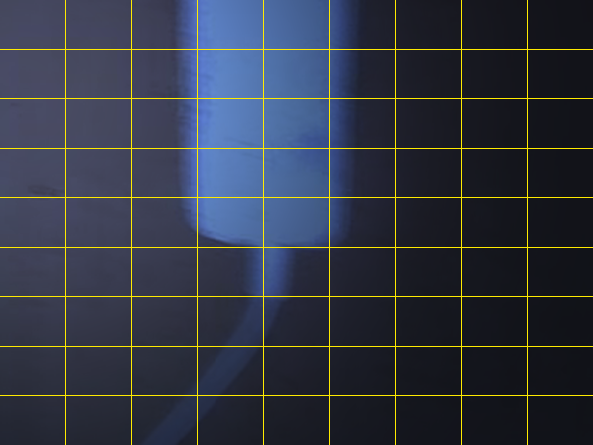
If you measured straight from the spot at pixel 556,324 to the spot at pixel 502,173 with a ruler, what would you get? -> 0.035 m.
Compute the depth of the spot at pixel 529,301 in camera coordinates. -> 0.230 m.
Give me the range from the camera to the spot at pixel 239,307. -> 0.233 m.
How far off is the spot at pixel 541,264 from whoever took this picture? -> 0.229 m.
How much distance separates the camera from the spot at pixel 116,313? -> 0.235 m.
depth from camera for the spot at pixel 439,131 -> 0.226 m.
